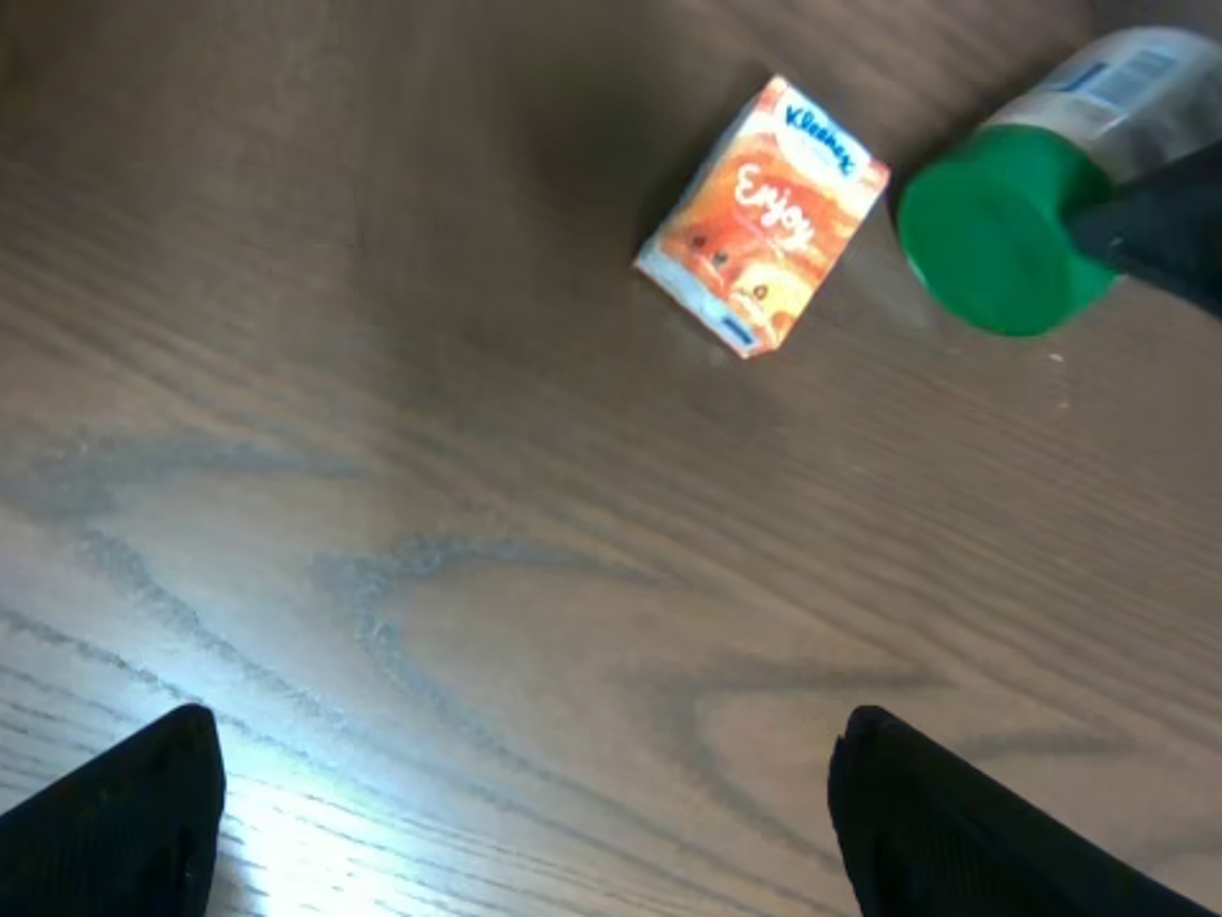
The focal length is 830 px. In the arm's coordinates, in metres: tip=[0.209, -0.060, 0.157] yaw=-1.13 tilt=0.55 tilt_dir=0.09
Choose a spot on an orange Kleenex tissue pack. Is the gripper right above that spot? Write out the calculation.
Orange Kleenex tissue pack: pixel (739, 255)
Where the gripper would land: (409, 595)
Gap right in the picture: about 0.096 m
Gap up in the picture: about 0.106 m
Picture right, in the arm's axes = (cos(yaw), sin(yaw)) = (cos(-1.13), sin(-1.13)) = (0.427, -0.904)
Picture up, in the arm's axes = (-sin(yaw), cos(yaw)) = (0.904, 0.427)
Move = gap right * picture right + gap up * picture up = 0.096 * (0.427, -0.904) + 0.106 * (0.904, 0.427) = (0.137, -0.042) m
New position = tip + move = (0.209, -0.060) + (0.137, -0.042) = (0.346, -0.102) m
Length of the move = sqrt(0.137^2 + (-0.042)^2) = 0.143 m
Lined up (within 0.02 m)? 0.143 >= 0.02, so no
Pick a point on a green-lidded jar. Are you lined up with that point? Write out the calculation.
Green-lidded jar: pixel (1146, 98)
Where the gripper would land: (409, 595)
Gap right in the picture: about 0.208 m
Gap up in the picture: about 0.151 m
Picture right, in the arm's axes = (cos(yaw), sin(yaw)) = (cos(-1.13), sin(-1.13)) = (0.427, -0.904)
Picture up, in the arm's axes = (-sin(yaw), cos(yaw)) = (0.904, 0.427)
Move = gap right * picture right + gap up * picture up = 0.208 * (0.427, -0.904) + 0.151 * (0.904, 0.427) = (0.225, -0.124) m
New position = tip + move = (0.209, -0.060) + (0.225, -0.124) = (0.434, -0.184) m
Length of the move = sqrt(0.225^2 + (-0.124)^2) = 0.257 m
Lined up (within 0.02 m)? 0.257 >= 0.02, so no
